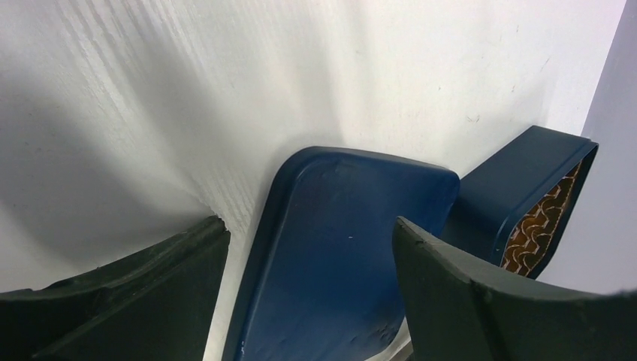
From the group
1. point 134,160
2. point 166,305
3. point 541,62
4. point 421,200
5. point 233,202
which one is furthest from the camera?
point 541,62

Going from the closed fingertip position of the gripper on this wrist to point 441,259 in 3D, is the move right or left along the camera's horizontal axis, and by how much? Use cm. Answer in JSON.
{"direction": "right", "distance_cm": 4.0}

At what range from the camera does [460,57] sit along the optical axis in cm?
22.0

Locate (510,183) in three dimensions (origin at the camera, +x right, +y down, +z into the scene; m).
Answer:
(0.167, -0.001, 0.278)

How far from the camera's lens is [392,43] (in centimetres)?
17.6

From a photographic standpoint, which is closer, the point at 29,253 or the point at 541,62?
the point at 29,253

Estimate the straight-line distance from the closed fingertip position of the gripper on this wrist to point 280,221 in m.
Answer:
0.02

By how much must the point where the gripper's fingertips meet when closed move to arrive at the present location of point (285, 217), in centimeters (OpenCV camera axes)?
(-1.1, 0.0, 1.5)

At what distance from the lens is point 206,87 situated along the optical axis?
0.12 m

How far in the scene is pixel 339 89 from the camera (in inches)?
6.54

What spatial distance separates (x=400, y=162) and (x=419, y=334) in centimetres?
12.4

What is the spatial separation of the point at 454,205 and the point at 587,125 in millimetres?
398

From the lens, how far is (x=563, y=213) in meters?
0.37

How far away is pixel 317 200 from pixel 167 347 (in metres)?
0.10

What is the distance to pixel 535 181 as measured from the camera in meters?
0.28

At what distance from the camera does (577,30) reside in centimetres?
32.9

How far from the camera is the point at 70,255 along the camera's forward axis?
0.12 metres

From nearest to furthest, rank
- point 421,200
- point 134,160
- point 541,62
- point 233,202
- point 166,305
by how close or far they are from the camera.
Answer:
1. point 166,305
2. point 134,160
3. point 233,202
4. point 421,200
5. point 541,62

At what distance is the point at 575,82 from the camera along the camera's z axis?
0.39 m

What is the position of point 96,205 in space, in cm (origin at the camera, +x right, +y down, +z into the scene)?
(-8.0, 0.8, 11.7)

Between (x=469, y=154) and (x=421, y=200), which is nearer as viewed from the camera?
(x=421, y=200)

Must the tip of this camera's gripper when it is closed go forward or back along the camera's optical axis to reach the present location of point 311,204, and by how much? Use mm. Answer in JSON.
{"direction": "forward", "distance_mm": 24}

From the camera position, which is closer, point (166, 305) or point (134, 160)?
point (166, 305)

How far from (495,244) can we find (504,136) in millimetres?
120

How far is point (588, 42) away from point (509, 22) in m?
0.21

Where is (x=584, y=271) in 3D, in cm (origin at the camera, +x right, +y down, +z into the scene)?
(56.5, 18.3, 67.6)

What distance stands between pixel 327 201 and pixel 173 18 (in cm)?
11.2
